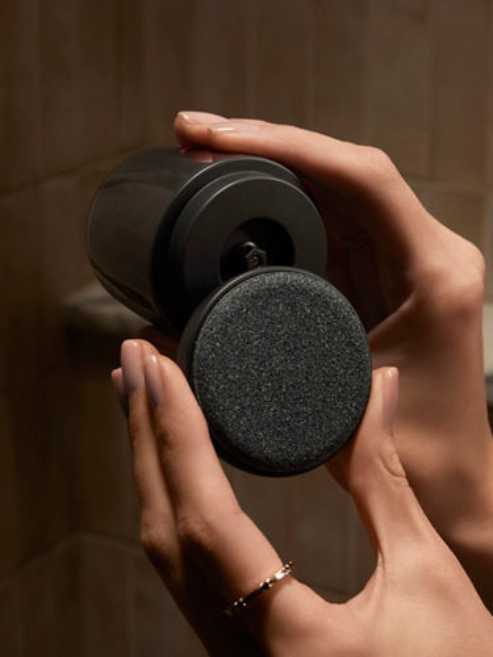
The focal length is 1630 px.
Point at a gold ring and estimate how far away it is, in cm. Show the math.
Location: (260, 589)
Edges: (225, 614), (293, 564)
Apparent span = sqrt((293 - 225)^2 + (614 - 564)^2) = 84 px
Real span ≈ 2.0 cm
Distance from the camera = focal length * real span / apparent span = 1630 * 2.0 / 84 = 38.8 cm
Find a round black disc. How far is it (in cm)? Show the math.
Location: (278, 371)
Edges: (262, 271), (296, 473)
Apparent span = sqrt((296 - 262)^2 + (473 - 271)^2) = 205 px
Real span ≈ 4.9 cm
Distance from the camera = focal length * real span / apparent span = 1630 * 4.9 / 205 = 39.0 cm
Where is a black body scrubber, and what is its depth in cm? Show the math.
Location: (238, 298)
Edges: (146, 151), (333, 453)
Apparent span = sqrt((333 - 146)^2 + (453 - 151)^2) = 355 px
Real span ≈ 8.7 cm
Distance from the camera = focal length * real span / apparent span = 1630 * 8.7 / 355 = 39.9 cm
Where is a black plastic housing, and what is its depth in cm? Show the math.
Location: (195, 227)
Edges: (87, 249), (313, 204)
Apparent span = sqrt((313 - 87)^2 + (249 - 204)^2) = 230 px
Real span ≈ 5.9 cm
Distance from the camera = focal length * real span / apparent span = 1630 * 5.9 / 230 = 41.8 cm
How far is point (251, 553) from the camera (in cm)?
37.9
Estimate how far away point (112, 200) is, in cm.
43.6
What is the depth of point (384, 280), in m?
0.466
